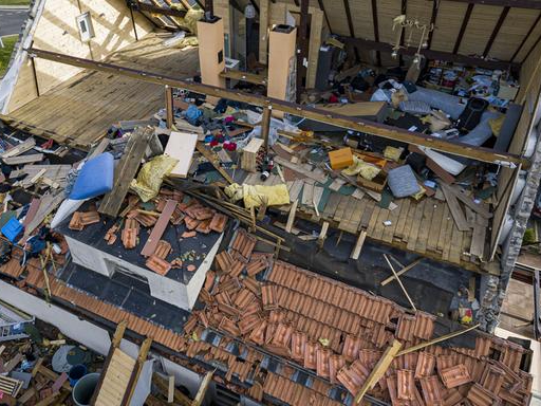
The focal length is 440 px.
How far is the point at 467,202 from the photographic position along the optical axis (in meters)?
13.2

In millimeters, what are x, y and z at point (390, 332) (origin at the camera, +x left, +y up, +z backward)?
(-2963, -3239, -11169)

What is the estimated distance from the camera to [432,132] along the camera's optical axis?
1721cm

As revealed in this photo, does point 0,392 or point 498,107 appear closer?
point 0,392

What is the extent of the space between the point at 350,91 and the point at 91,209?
41.9 feet

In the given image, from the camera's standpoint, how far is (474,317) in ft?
37.0

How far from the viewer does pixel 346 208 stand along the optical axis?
12.9m

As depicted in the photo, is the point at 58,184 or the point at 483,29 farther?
the point at 483,29

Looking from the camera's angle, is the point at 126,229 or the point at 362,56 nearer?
the point at 126,229

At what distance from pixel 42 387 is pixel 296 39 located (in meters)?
15.3

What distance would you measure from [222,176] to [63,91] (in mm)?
10245

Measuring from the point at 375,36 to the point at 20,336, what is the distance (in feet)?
60.5

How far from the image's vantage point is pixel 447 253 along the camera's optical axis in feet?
39.0

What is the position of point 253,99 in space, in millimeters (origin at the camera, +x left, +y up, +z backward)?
(584, 3234, -13674)

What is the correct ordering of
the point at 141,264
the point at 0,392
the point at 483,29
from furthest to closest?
the point at 483,29
the point at 0,392
the point at 141,264

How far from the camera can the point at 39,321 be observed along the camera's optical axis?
15.0m

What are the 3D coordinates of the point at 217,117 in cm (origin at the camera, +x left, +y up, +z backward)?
(210, 328, -1670)

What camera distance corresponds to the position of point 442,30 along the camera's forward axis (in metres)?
17.9

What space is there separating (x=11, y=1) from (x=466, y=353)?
6611 cm

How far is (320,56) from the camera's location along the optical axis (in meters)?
18.9

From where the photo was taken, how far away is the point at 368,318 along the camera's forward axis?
11.3m

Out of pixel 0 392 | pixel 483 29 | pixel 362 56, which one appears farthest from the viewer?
pixel 362 56

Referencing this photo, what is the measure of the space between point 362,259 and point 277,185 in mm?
3280
